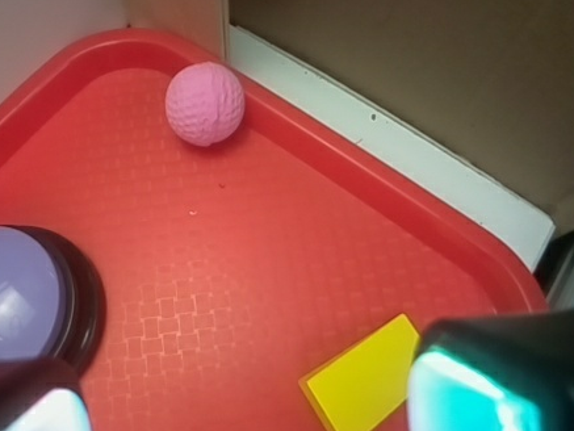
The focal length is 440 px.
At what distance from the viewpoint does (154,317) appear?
0.655 ft

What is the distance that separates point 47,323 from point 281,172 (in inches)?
5.28

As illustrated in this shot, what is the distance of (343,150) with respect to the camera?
223 mm

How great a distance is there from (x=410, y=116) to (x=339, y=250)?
0.091 m

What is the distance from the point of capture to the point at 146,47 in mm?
246

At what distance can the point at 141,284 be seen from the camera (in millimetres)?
205

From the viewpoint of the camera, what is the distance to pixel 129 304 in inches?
7.90

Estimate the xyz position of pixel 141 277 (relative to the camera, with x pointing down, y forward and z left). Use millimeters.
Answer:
(30, 206, 71)

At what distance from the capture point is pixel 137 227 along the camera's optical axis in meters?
0.215

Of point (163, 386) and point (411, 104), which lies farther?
point (411, 104)

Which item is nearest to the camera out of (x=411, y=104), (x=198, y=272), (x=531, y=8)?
(x=531, y=8)

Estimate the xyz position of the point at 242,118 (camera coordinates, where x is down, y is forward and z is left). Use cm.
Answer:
(-5.3, 24.1, 2.5)

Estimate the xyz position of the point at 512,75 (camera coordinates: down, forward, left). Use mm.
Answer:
(-63, 197, -101)

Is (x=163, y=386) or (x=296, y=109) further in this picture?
(x=296, y=109)

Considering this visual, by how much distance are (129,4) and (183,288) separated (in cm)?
17.4

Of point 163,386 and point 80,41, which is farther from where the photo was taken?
point 80,41

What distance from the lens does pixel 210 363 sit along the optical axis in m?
0.195

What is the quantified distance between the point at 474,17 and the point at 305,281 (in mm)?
139

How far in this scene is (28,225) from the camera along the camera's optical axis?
0.211 metres

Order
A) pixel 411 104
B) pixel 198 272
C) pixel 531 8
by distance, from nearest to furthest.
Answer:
1. pixel 531 8
2. pixel 198 272
3. pixel 411 104

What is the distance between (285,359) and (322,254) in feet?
0.179

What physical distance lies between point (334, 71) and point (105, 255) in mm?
166

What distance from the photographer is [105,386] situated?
18.6 cm
